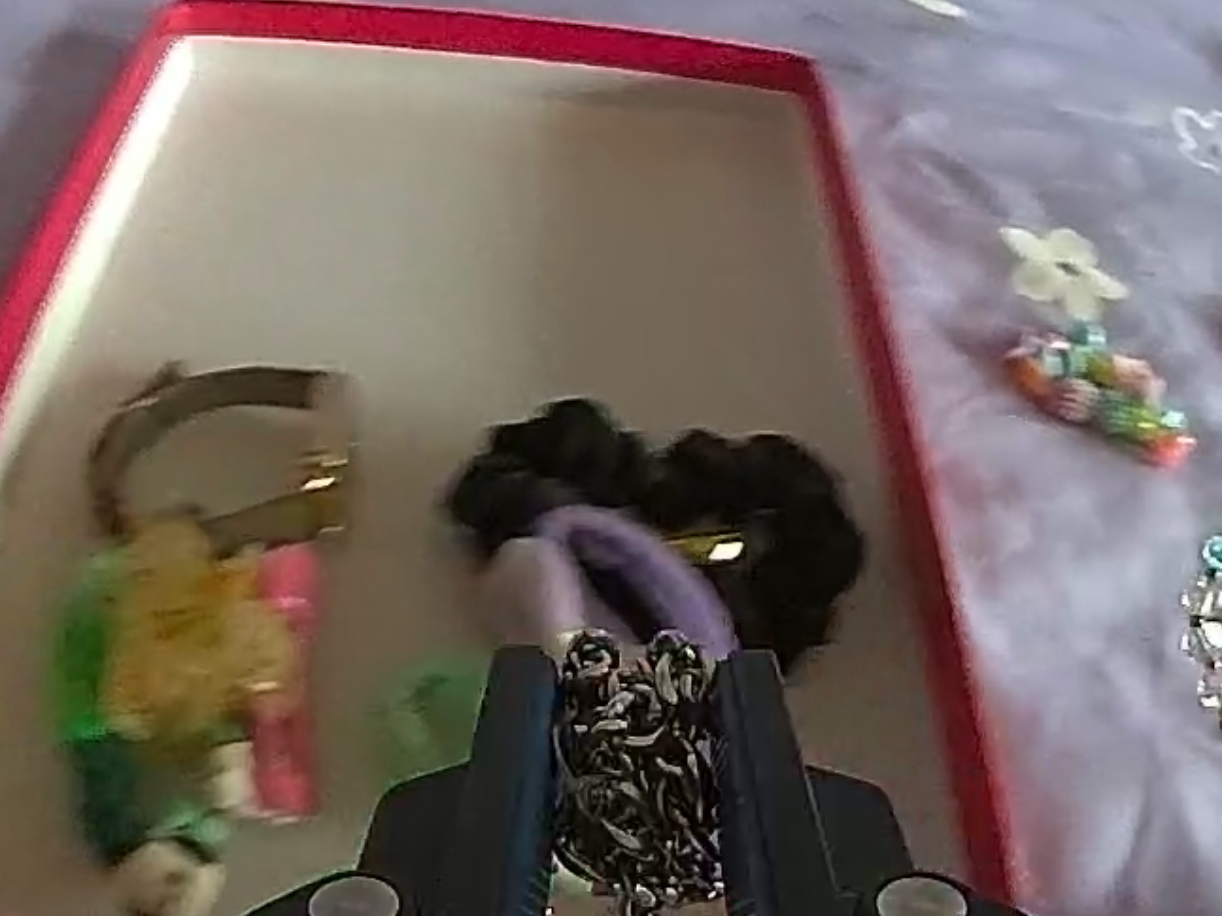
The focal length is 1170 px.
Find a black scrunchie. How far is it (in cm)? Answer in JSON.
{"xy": [762, 488], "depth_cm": 25.5}
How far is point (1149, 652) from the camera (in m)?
0.27
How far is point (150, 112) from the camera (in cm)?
32.6
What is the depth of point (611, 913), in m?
0.11
